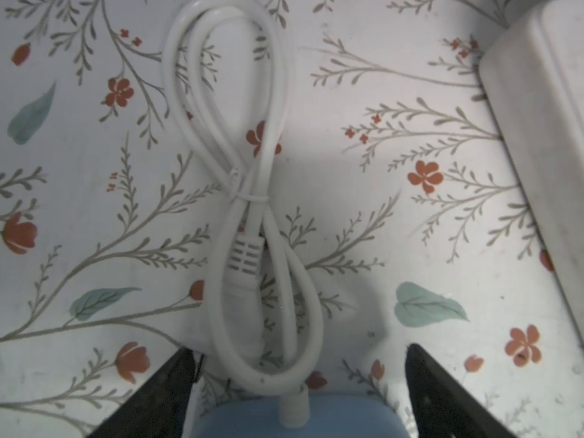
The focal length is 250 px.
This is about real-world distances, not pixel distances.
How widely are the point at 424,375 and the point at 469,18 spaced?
144mm

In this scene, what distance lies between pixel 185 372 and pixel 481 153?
149 mm

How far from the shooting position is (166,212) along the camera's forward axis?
11.3 cm

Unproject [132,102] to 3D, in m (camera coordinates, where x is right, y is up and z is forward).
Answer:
(-0.073, 0.050, 0.116)

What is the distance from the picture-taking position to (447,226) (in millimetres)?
108

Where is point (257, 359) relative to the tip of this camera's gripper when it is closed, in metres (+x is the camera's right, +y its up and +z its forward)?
(-0.016, -0.001, 0.004)

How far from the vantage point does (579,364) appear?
0.10m

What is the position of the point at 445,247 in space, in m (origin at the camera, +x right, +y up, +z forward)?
(0.069, -0.012, 0.108)

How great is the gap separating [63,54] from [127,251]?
91mm

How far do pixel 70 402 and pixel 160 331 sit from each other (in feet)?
0.16

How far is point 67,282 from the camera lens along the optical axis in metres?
0.11

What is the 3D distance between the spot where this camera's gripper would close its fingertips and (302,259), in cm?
3.7

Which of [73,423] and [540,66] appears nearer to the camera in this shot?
[540,66]

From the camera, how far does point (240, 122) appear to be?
0.371ft

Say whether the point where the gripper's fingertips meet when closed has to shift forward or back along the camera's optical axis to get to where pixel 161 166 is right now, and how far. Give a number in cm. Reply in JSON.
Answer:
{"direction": "forward", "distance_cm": 2.0}

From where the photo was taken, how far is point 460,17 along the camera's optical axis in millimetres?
112

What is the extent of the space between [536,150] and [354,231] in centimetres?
7.7

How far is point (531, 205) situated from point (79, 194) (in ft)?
0.66

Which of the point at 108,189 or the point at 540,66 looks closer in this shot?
the point at 540,66

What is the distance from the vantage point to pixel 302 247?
0.11 m

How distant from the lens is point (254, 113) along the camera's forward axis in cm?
11.3

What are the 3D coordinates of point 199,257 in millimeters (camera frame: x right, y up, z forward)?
(-41, -16, 111)

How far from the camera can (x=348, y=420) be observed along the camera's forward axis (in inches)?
3.78

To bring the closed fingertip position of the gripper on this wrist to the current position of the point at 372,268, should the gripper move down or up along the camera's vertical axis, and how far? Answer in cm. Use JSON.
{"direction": "up", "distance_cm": 3.0}
